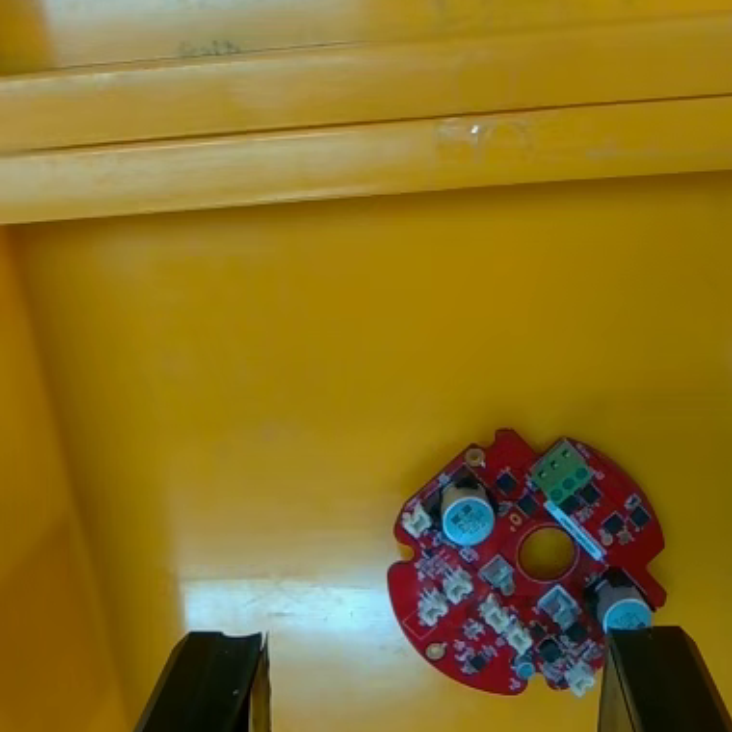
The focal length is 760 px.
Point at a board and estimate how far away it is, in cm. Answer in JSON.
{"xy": [530, 559], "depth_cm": 25.1}
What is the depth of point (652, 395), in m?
0.242
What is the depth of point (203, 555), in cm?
26.3
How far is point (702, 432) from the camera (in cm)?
24.5
